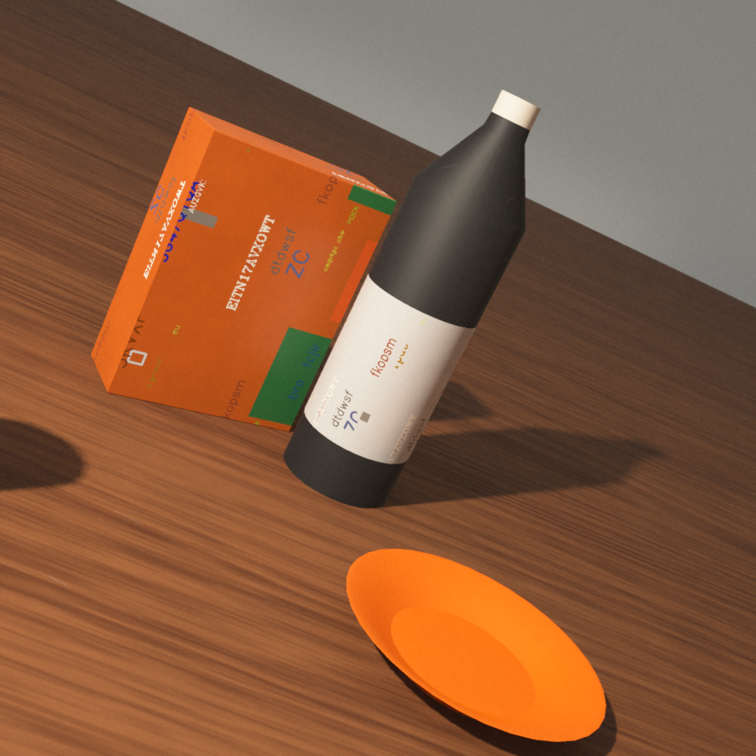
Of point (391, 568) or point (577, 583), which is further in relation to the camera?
point (577, 583)

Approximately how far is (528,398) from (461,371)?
98mm

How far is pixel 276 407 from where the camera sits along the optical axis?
801mm

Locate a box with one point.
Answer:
(238, 276)

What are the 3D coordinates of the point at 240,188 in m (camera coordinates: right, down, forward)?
(-0.096, -0.132, 0.702)

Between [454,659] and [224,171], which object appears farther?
[224,171]

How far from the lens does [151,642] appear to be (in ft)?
1.62

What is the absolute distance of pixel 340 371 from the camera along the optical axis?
2.380ft

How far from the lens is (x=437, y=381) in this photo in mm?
724

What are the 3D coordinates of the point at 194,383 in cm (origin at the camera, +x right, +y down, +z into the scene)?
(-13.8, 0.4, 75.9)

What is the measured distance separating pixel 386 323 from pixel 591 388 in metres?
0.86

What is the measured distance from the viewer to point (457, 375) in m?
1.22

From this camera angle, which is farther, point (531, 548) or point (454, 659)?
point (531, 548)

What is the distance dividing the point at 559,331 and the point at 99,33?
73.05 inches

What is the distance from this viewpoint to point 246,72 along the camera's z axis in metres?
4.16

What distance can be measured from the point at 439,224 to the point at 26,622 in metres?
0.37

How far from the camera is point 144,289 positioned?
2.347 feet

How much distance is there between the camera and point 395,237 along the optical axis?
70.3cm
